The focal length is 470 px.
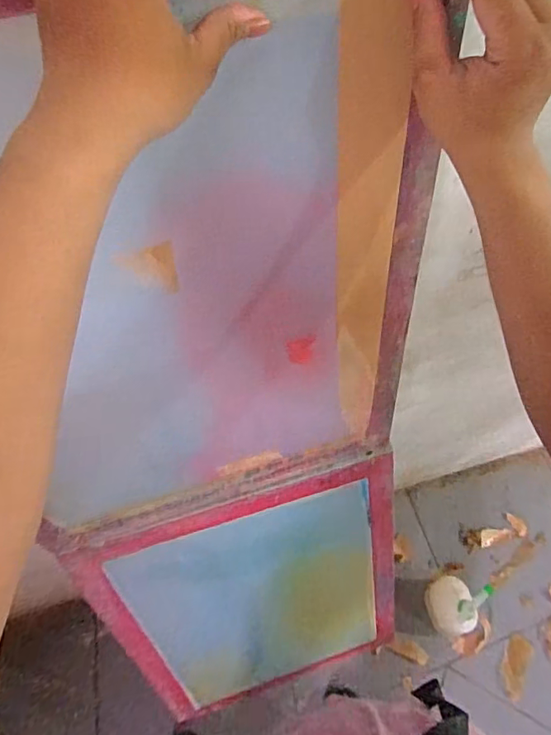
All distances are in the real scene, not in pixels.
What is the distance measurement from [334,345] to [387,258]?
0.120 meters

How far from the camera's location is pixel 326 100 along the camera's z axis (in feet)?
0.810

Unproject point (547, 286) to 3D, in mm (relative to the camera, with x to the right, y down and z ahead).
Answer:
(154, -48, 248)

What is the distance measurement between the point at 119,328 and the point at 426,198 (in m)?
0.254

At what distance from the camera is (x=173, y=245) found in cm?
32.1

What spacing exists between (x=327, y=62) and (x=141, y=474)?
0.513 metres

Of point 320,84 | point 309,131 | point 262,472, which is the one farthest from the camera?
point 262,472

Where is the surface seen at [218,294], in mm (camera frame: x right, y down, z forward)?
(-44, -63, 372)

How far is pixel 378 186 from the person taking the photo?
30.8 cm

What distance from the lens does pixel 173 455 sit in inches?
23.20

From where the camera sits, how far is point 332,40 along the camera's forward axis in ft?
0.707

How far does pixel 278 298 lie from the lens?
39.1 centimetres

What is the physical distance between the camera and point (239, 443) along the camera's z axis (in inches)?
24.15

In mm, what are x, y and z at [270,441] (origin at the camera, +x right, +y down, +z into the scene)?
(-2, 80, 634)

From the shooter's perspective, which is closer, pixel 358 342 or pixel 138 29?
pixel 138 29

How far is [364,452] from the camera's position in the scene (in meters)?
0.723

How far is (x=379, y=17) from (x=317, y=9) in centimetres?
3.6

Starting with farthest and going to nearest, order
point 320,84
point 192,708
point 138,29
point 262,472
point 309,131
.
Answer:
point 192,708
point 262,472
point 309,131
point 320,84
point 138,29

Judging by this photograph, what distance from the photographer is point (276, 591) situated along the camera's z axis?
97.9 centimetres

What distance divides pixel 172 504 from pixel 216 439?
142 millimetres

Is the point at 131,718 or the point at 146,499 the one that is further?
the point at 131,718

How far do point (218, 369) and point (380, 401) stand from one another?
0.245 meters

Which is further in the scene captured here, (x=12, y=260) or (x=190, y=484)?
(x=190, y=484)
